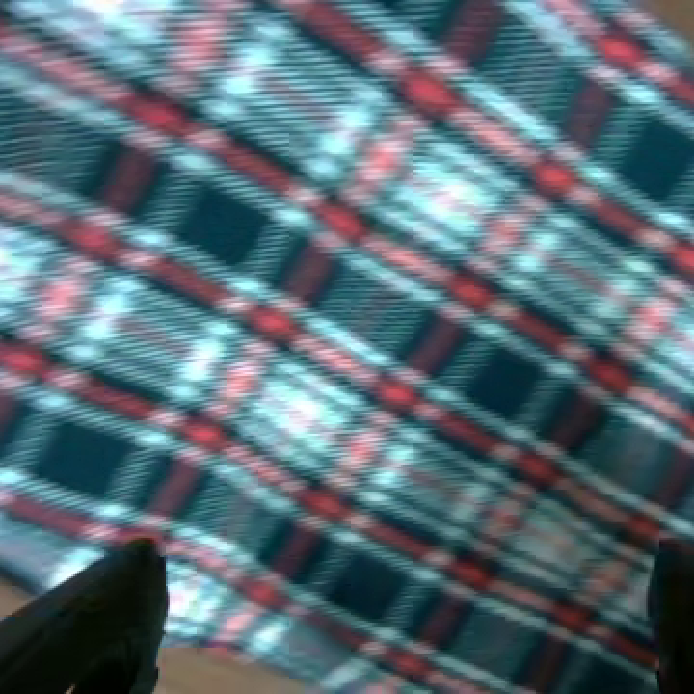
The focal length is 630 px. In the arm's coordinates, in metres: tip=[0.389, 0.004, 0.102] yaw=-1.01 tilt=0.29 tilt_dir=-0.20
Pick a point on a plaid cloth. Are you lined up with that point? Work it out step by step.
Plaid cloth: pixel (359, 292)
Spot straight below the gripper: (351, 399)
Offset right in the image: about 0.003 m
Offset up in the image: about 0.030 m
Image right, in the arm's axes = (cos(yaw), sin(yaw)) = (cos(-1.01), sin(-1.01)) = (0.532, -0.847)
Image up, in the arm's axes = (-sin(yaw), cos(yaw)) = (0.847, 0.532)
Move = offset right * image right + offset up * image up = 0.003 * (0.532, -0.847) + 0.030 * (0.847, 0.532) = (0.027, 0.013) m
Goal = tip + move = (0.389, 0.004) + (0.027, 0.013) = (0.416, 0.017) m
Length of the move = sqrt(0.027^2 + 0.013^2) = 0.030 m
Lined up (within 0.02 m)? 0.030 >= 0.02, so no
